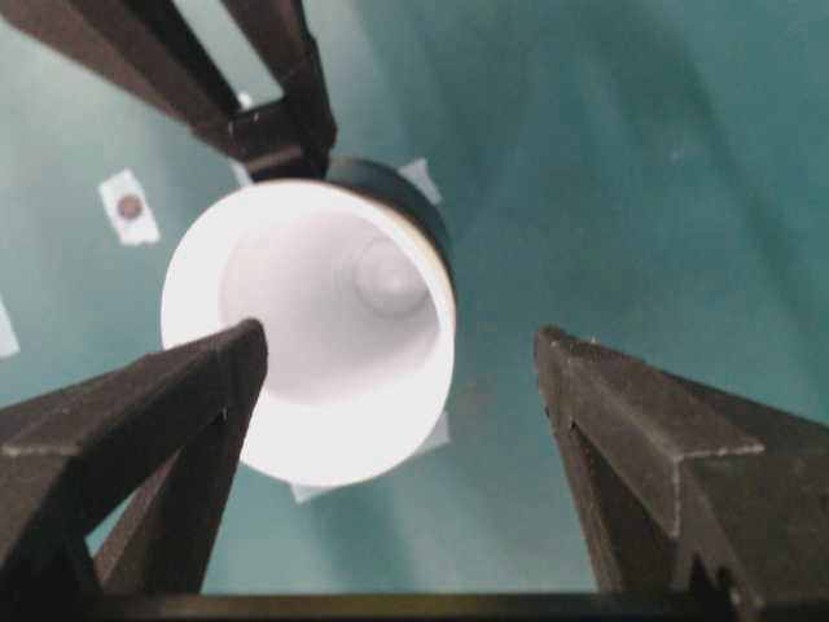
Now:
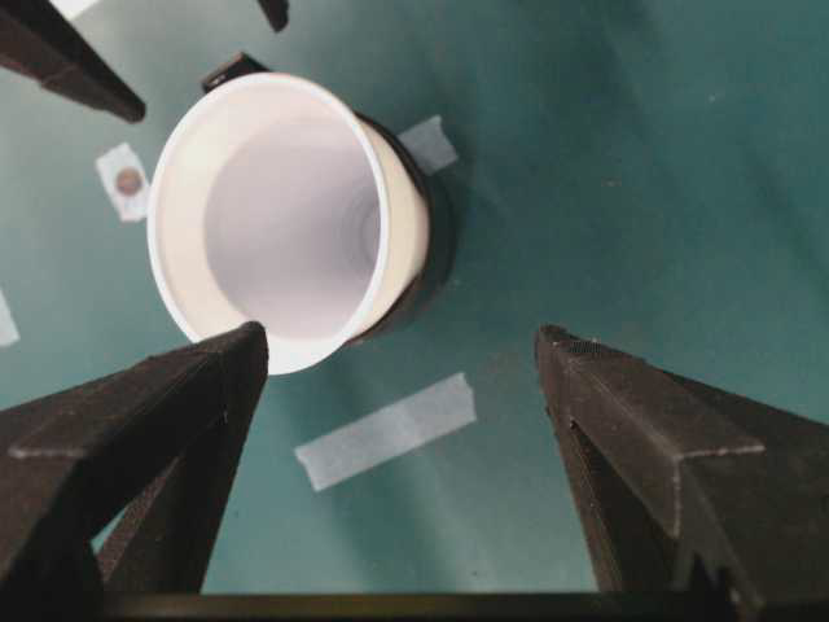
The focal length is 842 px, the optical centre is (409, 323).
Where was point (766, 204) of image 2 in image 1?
[721, 254]
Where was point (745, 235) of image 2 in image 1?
[701, 282]
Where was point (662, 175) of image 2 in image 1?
[628, 224]
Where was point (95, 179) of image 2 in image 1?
[97, 201]
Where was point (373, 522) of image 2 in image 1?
[351, 534]
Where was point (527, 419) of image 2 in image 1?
[498, 443]
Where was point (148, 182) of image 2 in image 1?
[148, 209]
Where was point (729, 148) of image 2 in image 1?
[690, 202]
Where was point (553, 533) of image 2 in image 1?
[518, 549]
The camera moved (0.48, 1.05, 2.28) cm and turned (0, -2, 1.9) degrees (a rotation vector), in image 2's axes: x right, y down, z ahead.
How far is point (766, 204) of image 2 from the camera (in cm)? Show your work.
Same point in image 1: (721, 254)
Lens distortion: small
Corrected for the turn = (721, 254) rotated by (0, 2, -1.9) degrees = (752, 242)
Shift in y = 242 - 204 = 38 px
Pixels from centre = 242 - 323 = -81 px
Depth = (focal length · move down - pixels from centre · move ahead) / shift = (842 · 1.05 - (-81) · 2.28) / 38 = (884.1 - (-184.68)) / 38 = 1068.78 / 38 = 28.1 cm
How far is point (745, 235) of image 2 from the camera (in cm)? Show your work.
Same point in image 1: (701, 282)
Lens distortion: small
Corrected for the turn = (701, 282) rotated by (0, 2, -1.9) degrees = (733, 271)
Shift in y = 271 - 235 = 36 px
Pixels from centre = 271 - 323 = -52 px
Depth = (focal length · move down - pixels from centre · move ahead) / shift = (842 · 1.05 - (-52) · 2.28) / 36 = (884.1 - (-118.56)) / 36 = 1002.66 / 36 = 27.9 cm
